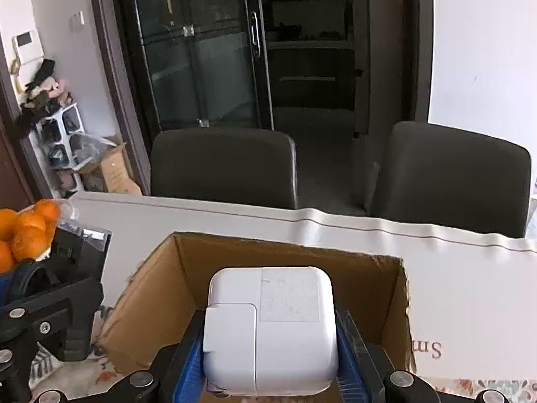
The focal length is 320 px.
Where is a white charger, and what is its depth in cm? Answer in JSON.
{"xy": [274, 330], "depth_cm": 9.8}
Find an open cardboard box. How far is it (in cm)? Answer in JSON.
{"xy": [391, 294], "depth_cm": 28.5}
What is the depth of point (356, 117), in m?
1.50
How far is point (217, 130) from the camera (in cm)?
67.4
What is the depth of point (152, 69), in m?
1.47
